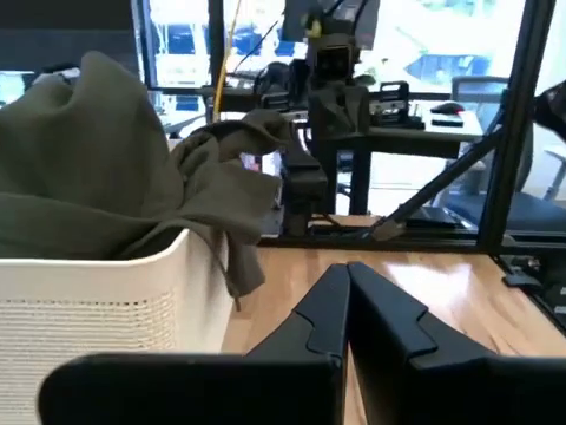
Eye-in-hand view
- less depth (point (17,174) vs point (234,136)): Point (17,174)
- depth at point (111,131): 11 inches
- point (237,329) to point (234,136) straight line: 10 inches
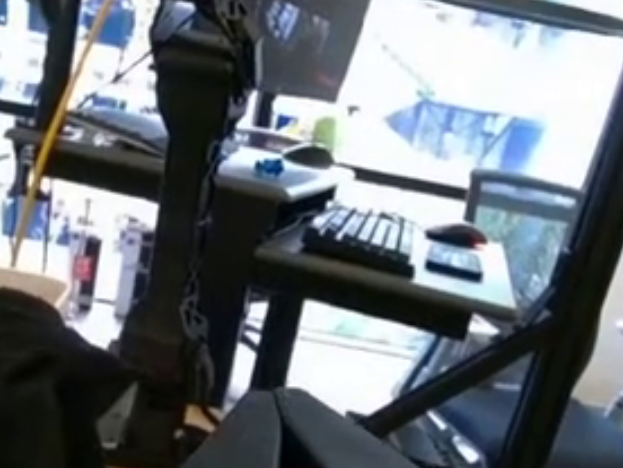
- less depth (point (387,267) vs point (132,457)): Point (132,457)
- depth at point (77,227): 128 inches
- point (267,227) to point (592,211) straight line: 17 inches
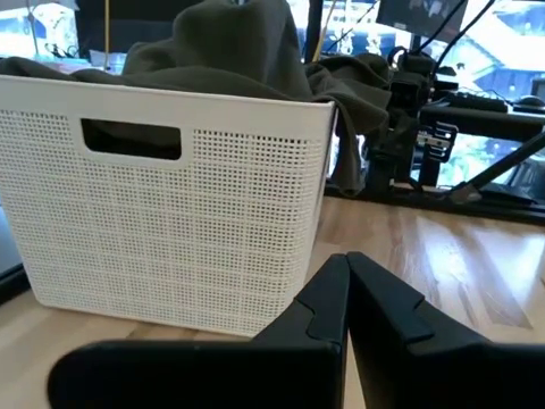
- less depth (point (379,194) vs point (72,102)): Point (72,102)
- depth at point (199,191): 12 inches
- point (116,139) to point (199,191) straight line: 3 inches
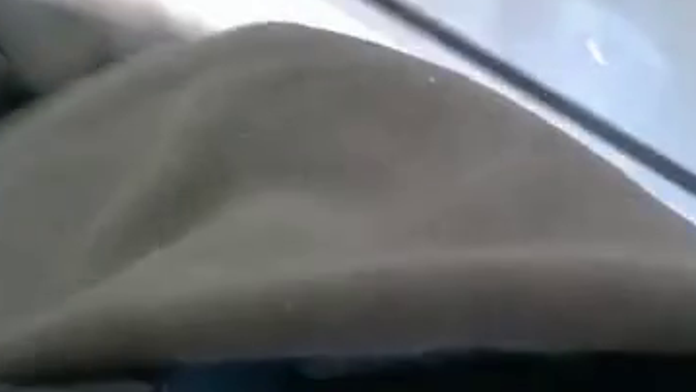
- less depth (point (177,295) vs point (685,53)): Point (177,295)
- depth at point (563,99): 67 inches
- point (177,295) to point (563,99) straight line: 70 inches
